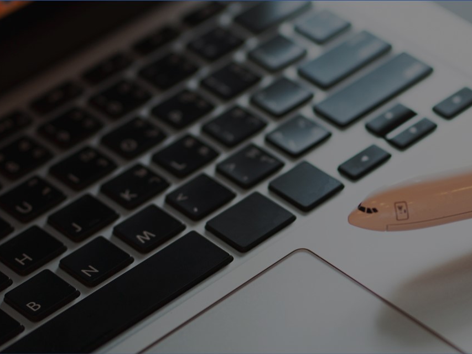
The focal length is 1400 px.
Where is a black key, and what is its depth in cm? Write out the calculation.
Position in the image: (373, 89)
Edge pixels: (322, 115), (424, 63)
Apparent size = √((424 - 322)² + (115 - 63)²) = 114 px
Actual size ≈ 3.8 cm
Depth = focal length · actual size / apparent size = 1400 · 3.8 / 114 = 46.7 cm
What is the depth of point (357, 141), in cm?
44.4
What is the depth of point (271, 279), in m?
0.40
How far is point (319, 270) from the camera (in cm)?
39.7
